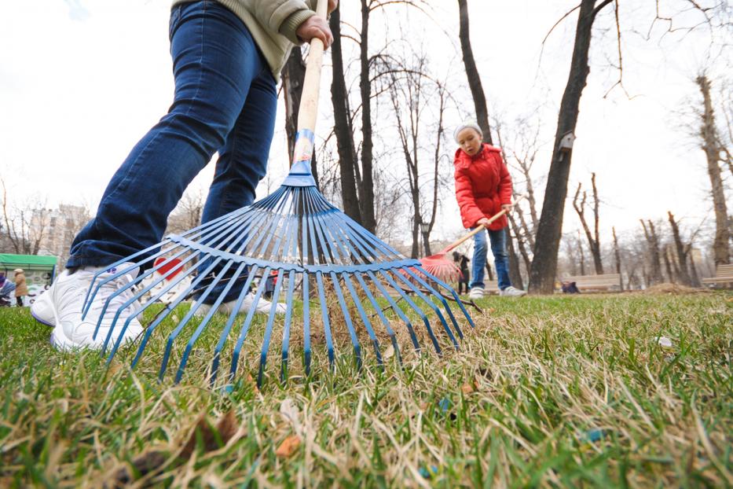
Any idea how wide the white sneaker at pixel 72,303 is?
11.7 cm
